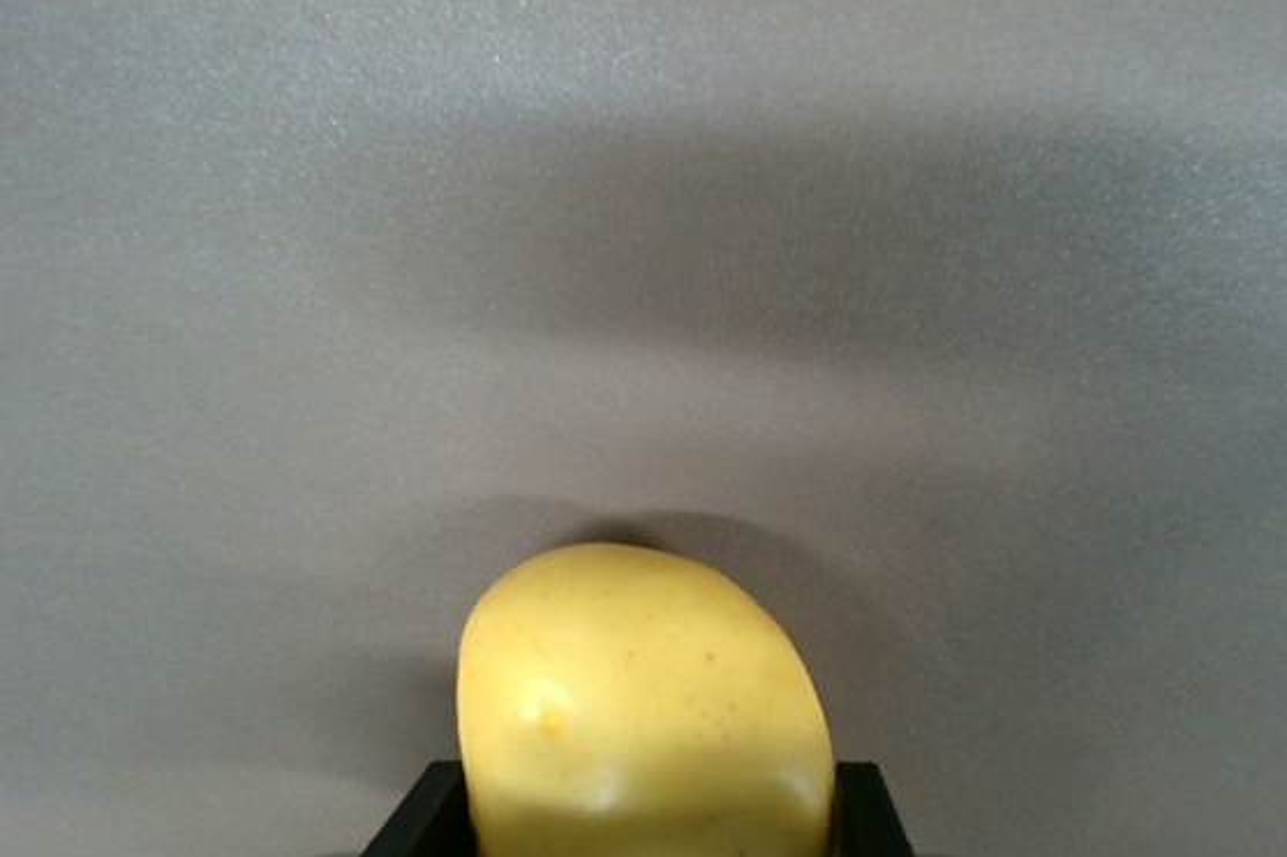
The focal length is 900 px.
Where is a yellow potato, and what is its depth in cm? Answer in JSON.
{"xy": [643, 726], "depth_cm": 12.4}
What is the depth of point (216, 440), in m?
0.142
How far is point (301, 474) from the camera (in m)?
0.143
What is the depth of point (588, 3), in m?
0.119
